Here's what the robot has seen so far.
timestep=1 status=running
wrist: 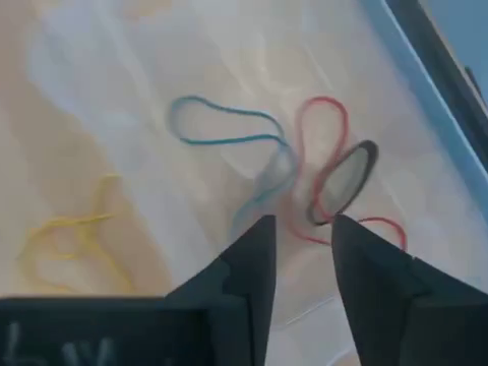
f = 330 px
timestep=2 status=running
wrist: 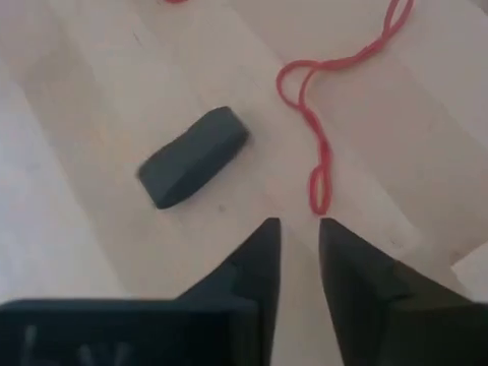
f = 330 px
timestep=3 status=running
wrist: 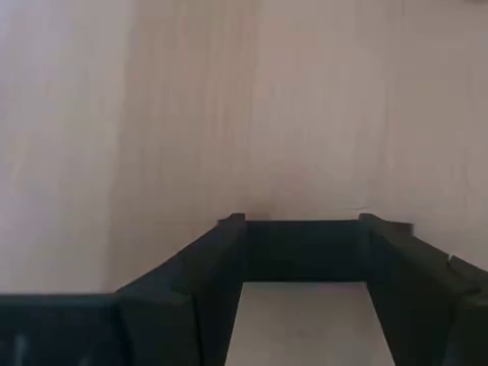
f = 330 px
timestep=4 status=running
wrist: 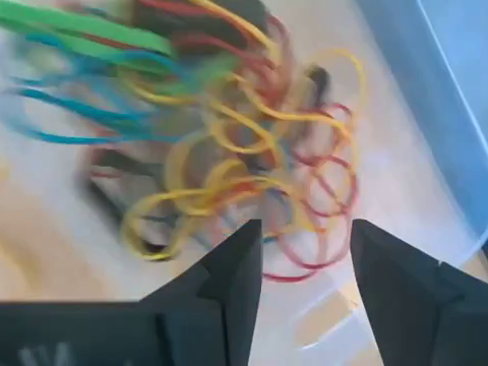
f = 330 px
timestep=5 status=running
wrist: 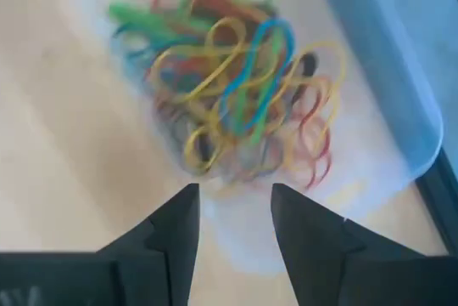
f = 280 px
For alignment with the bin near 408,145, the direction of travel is right.
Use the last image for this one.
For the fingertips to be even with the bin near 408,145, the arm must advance 0.139 meters.
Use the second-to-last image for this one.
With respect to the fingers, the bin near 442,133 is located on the right.
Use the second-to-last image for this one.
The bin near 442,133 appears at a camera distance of 0.212 meters.
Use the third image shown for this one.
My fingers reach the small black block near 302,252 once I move 0.001 meters to the right, 0.004 meters down and 0.002 meters back.
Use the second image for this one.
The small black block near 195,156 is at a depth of 0.164 meters.
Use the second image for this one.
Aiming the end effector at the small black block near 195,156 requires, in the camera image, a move up.
